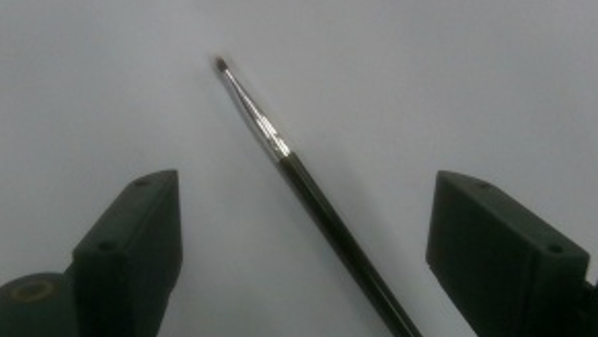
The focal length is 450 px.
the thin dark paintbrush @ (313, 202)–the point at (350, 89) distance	4 cm
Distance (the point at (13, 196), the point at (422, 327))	13 cm
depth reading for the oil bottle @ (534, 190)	Not in frame
